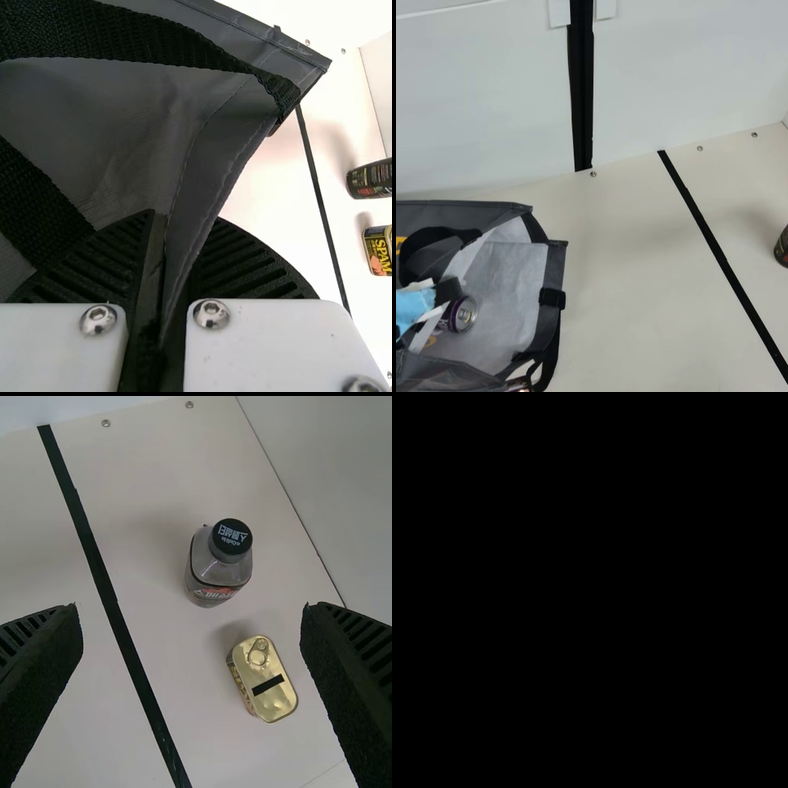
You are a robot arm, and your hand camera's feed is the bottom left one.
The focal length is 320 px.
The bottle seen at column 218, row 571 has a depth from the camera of 319 mm.
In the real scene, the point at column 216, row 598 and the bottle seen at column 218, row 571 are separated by 64 mm, point to point.
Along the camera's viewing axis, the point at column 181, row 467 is 497 mm out.
